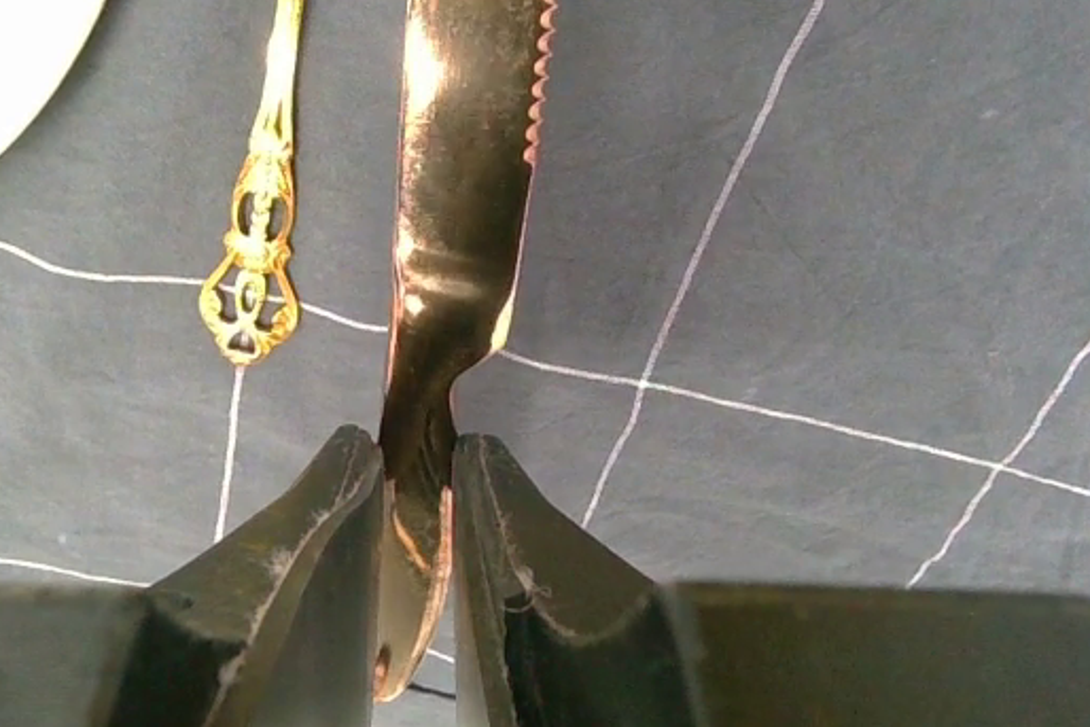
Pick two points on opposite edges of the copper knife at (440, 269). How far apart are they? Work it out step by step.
True size ~ 1.9 cm
Opposite edges: (392, 266), (515, 274)
Size in the image = sqrt((515 - 392)**2 + (274 - 266)**2) = 123 px
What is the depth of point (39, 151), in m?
0.16
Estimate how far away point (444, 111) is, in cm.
11.4
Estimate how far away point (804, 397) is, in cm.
18.4
